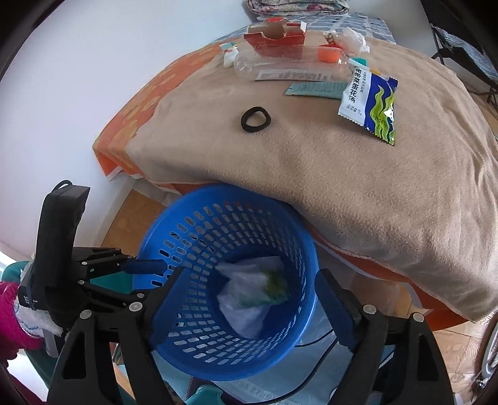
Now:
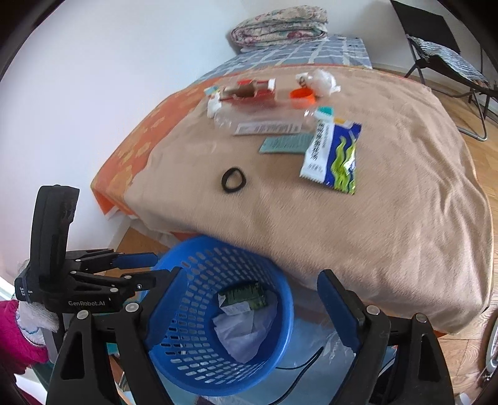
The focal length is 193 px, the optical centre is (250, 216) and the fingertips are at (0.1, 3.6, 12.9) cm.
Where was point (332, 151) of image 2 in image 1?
[371, 97]
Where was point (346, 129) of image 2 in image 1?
[383, 80]
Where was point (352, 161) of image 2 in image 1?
[391, 112]
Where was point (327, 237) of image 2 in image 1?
[370, 185]
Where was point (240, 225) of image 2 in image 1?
[263, 165]
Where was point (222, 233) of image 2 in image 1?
[240, 176]
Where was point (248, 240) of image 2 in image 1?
[274, 183]
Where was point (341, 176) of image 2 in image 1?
[381, 124]
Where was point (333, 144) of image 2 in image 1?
[371, 91]
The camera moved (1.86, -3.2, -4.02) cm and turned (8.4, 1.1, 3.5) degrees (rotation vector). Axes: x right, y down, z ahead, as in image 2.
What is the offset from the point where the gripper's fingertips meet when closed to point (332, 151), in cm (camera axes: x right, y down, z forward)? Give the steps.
In image 1: (371, 97)
Lens distortion: too large to triangulate
Estimated depth ≈ 19.8 cm
Right of the camera ≈ 9.4 cm
Down from the camera ≈ -7.5 cm
From the fingertips = (right, down, depth) - fingertips = (9.4, -7.5, 19.8) - (0.1, 3.6, 12.9) = (9.3, -11.1, 6.9) cm
Between the fingers? no
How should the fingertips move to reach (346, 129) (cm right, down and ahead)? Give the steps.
In image 1: (383, 80)
Lens distortion: too large to triangulate
Estimated depth ≈ 19.6 cm
Right of the camera ≈ 11.6 cm
Down from the camera ≈ -10.6 cm
From the fingertips = (right, down, depth) - fingertips = (11.6, -10.6, 19.6) - (0.1, 3.6, 12.9) = (11.5, -14.2, 6.7) cm
Between the fingers? no
